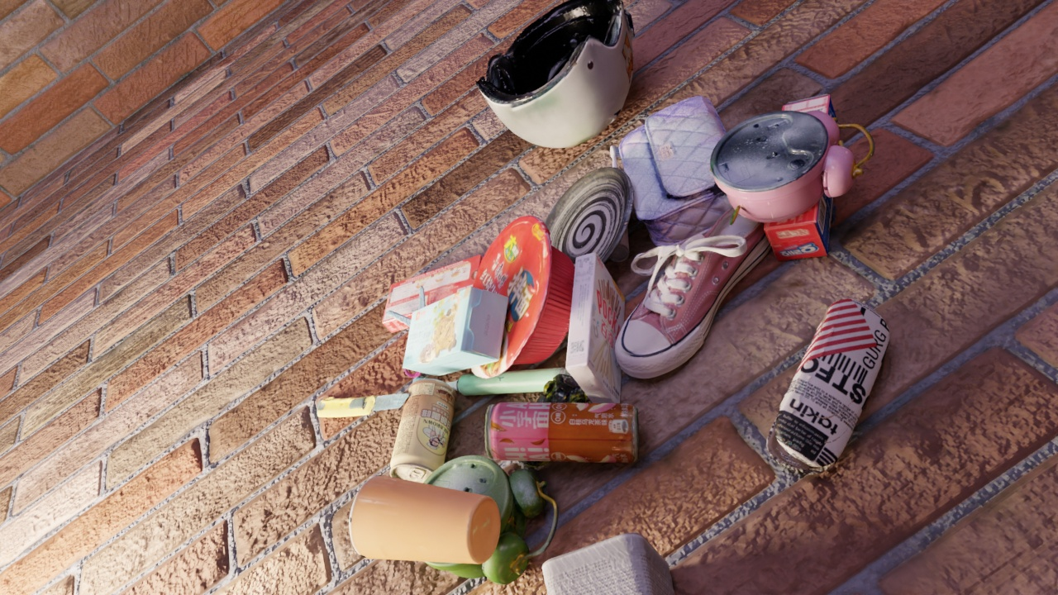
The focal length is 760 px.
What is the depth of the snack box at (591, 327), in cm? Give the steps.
Edge pixels: (597, 255), (591, 400)
Actual span across the line of sight ≈ 15.7 cm
Span in the image = sqrt((597 - 591)^2 + (400 - 255)^2) = 145 px
Distance = focal length * actual span / span in the image = 760 * 15.7 / 145 = 82.3 cm
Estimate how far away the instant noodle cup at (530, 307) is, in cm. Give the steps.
Edge pixels: (526, 215), (524, 365)
Actual span across the line of sight ≈ 17.3 cm
Span in the image = sqrt((526 - 524)^2 + (365 - 215)^2) = 150 px
Distance = focal length * actual span / span in the image = 760 * 17.3 / 150 = 87.7 cm
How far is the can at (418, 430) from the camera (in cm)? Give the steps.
Edge pixels: (434, 378), (413, 481)
Actual span across the line of sight ≈ 12.1 cm
Span in the image = sqrt((434 - 413)^2 + (481 - 378)^2) = 105 px
Distance = focal length * actual span / span in the image = 760 * 12.1 / 105 = 87.6 cm
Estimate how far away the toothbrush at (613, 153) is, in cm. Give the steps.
Edge pixels: (617, 145), (617, 262)
Actual span across the line of sight ≈ 15.5 cm
Span in the image = 262 - 145 = 117 px
Distance = focal length * actual span / span in the image = 760 * 15.5 / 117 = 100.7 cm
